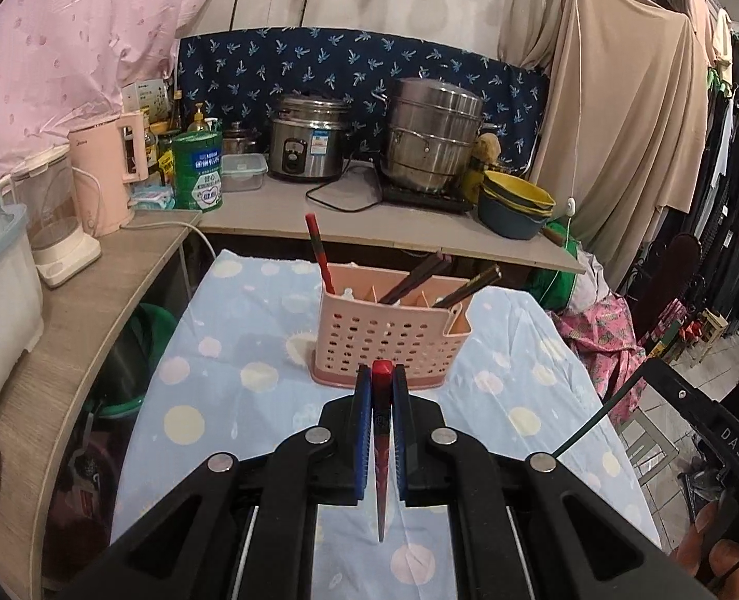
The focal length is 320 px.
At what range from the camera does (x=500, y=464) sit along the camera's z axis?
0.218 ft

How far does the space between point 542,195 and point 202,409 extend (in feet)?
3.32

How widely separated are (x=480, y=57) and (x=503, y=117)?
0.843ft

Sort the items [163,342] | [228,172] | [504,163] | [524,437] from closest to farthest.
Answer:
[524,437] → [163,342] → [228,172] → [504,163]

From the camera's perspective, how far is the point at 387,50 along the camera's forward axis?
0.86 m

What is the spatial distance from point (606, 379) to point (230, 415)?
0.95 meters

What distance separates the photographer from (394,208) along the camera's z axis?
852 mm

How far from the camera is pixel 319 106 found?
76.9cm

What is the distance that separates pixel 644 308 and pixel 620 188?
0.51 meters

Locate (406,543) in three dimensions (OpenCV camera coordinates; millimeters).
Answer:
(35, 248, 253)

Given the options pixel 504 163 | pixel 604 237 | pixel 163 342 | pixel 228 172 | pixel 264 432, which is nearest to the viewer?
pixel 264 432

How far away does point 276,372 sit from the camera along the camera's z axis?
392 mm

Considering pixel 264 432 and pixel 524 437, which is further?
pixel 524 437

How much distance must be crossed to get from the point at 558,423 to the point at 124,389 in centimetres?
79.1

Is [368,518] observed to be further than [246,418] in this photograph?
No

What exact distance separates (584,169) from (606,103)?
30.9 cm

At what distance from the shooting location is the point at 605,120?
0.84m

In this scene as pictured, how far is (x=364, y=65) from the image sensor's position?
2.920 ft

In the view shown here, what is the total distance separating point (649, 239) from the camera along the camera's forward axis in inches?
37.82

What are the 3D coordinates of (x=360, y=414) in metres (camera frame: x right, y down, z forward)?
(-0.003, 0.033, 0.087)

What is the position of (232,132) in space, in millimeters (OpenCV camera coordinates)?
(-476, -570, 916)

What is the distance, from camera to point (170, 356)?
371 mm

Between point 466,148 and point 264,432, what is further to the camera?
point 466,148
